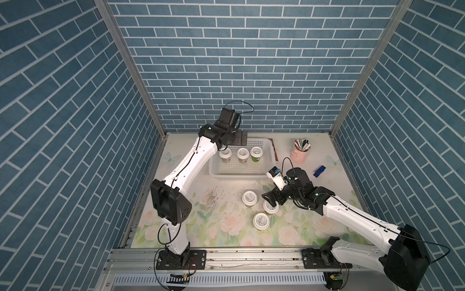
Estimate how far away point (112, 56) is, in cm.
78.4
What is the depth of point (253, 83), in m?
0.985
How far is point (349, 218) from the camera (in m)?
0.500
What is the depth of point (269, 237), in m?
0.817
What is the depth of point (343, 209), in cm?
52.3
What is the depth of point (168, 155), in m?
1.109
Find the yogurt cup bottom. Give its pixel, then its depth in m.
(261, 221), 0.793 m
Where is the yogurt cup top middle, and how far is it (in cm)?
(249, 198), 86.3 cm
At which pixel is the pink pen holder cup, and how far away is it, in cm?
(298, 155), 101.4 cm
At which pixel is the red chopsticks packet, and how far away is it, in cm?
(276, 156), 109.7 cm
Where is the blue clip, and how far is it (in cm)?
(322, 168), 103.5 cm
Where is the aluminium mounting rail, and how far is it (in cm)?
(220, 261), 75.7 cm
